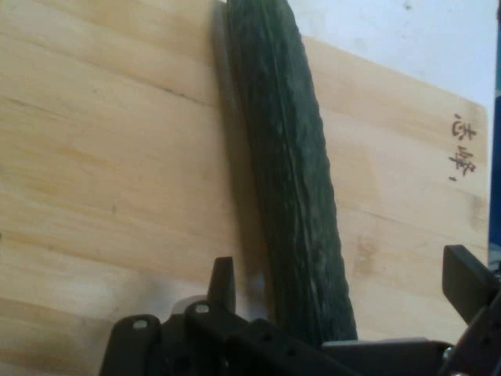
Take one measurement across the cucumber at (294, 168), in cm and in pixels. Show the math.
True span ~ 3.7 cm
Opposite edges: (254, 176), (329, 163)
Span in pixels = sqrt((329 - 254)**2 + (176 - 163)**2) = 76 px
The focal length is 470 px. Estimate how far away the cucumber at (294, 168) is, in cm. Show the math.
Depth = focal length * true span / span in pixels = 470 * 3.7 / 76 = 22.9 cm
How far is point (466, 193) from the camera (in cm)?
30.0
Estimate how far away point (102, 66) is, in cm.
24.1
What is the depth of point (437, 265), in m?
0.275
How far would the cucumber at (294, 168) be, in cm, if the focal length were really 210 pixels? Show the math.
Depth = focal length * true span / span in pixels = 210 * 3.7 / 76 = 10.2 cm
